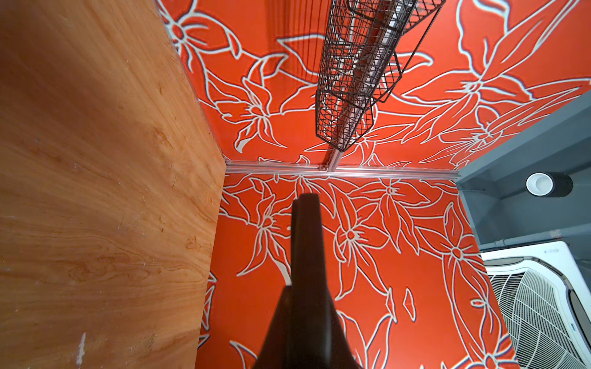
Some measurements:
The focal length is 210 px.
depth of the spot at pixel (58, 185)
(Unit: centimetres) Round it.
19 cm
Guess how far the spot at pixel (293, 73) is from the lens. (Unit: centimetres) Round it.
47 cm
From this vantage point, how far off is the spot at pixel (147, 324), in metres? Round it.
0.32 m
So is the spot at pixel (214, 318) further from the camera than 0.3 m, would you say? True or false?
true
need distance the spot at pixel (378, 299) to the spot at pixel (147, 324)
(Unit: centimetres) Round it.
62 cm
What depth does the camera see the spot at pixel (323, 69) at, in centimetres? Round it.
35 cm
